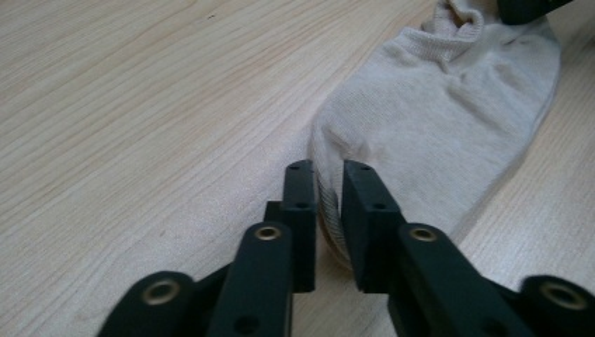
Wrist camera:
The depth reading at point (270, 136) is 6.2 inches.
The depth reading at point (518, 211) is 5.7 inches.
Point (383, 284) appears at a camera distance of 3.1 inches.
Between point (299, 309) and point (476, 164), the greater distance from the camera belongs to point (476, 164).
